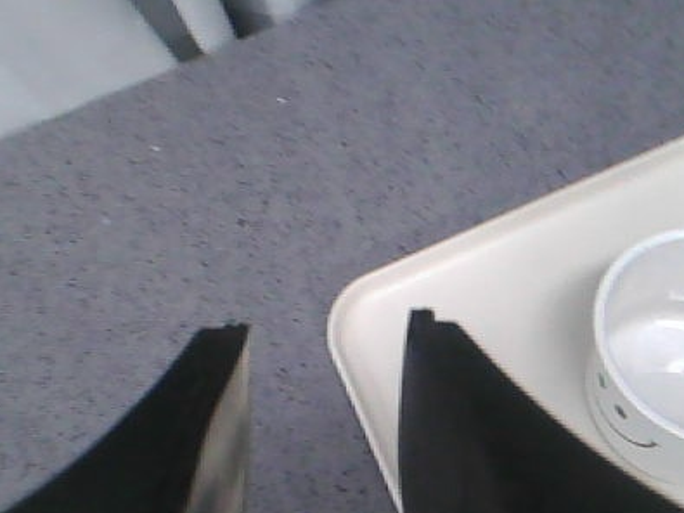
Prompt: The spot at column 283, row 330 is how far from the spot at column 454, row 463 (cm)? Spell it out.
Response: thirty-eight centimetres

Prompt: Depth to the spot at column 243, row 99, please. Report lengths in cm. Spell it out.
Response: fifty-four centimetres

Prompt: Find the distance between the spot at column 454, row 463 and the camera. Report lengths in cm. Spell it out.
Response: ten centimetres

Prompt: Please give distance of the spot at column 444, row 238 from the spot at column 54, row 295. Report lengths in cm. Spell it out.
Response: twenty-three centimetres

